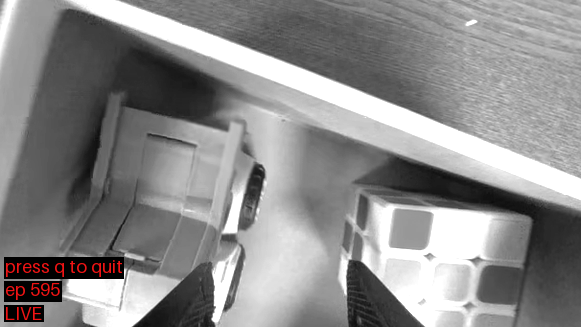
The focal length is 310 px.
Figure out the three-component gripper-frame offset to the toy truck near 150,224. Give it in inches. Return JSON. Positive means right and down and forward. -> {"right_in": -1.8, "down_in": 0.0, "forward_in": 1.1}
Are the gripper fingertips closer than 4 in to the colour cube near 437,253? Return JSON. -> {"result": true}
